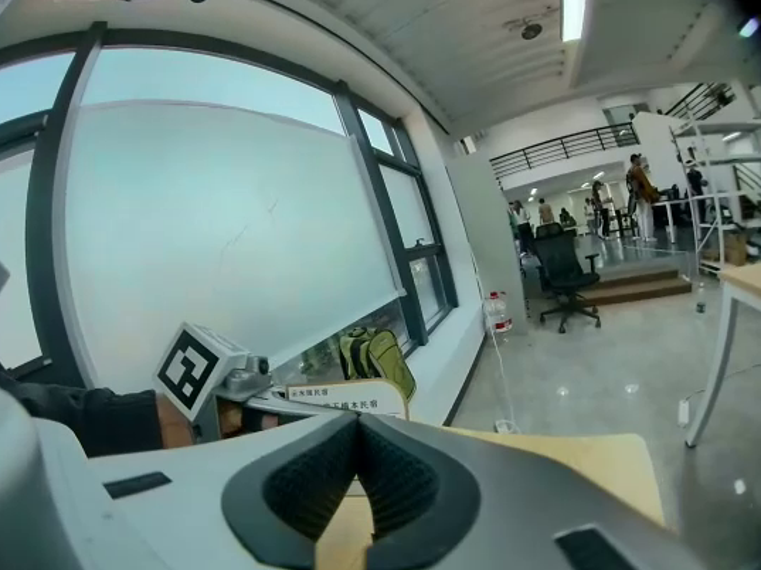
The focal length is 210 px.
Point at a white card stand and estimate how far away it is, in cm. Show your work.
Location: (353, 396)
Endpoints: (300, 384), (407, 401)
Size in pixels = √((407 − 300)² + (401 − 384)²) = 108 px
Physical size ≈ 10.1 cm
Distance from the camera = focal length × physical size ÷ size in pixels = 210 × 10.1 ÷ 108 = 19.6 cm
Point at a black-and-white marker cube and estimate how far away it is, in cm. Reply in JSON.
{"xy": [190, 369], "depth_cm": 15.1}
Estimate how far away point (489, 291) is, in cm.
190.5
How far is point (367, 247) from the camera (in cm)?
133.8
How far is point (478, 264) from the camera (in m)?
1.918
